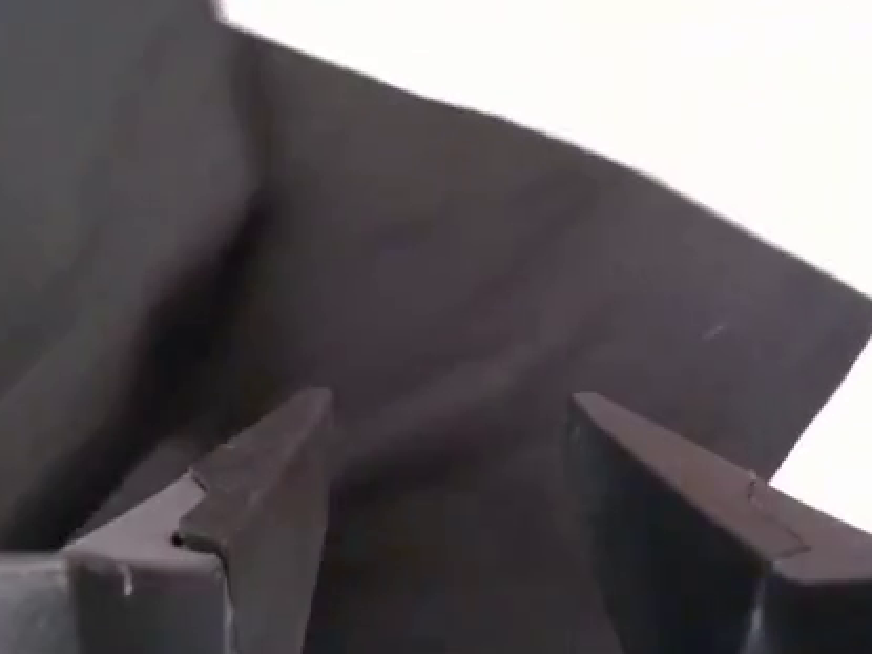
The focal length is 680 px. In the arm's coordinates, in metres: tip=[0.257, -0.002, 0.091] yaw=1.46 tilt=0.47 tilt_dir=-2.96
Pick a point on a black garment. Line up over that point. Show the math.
Black garment: at (404, 259)
Spot straight below the gripper: (462, 398)
Error right in the picture ≈ -0.016 m
Error up in the picture ≈ 0.039 m
Picture right, in the arm's axes = (cos(yaw), sin(yaw)) = (cos(1.46), sin(1.46)) = (0.111, 0.994)
Picture up, in the arm's axes = (-sin(yaw), cos(yaw)) = (-0.994, 0.111)
Move = error right · picture right + error up · picture up = -0.016 · (0.111, 0.994) + 0.039 · (-0.994, 0.111) = (-0.041, -0.012) m
New position = tip + move = (0.257, -0.002) + (-0.041, -0.012) = (0.216, -0.014) m
Length of the move = √((-0.041)² + (-0.012)²) = 0.043 m
Already lined up (within 0.02 m)? 0.043 ≥ 0.02, so no
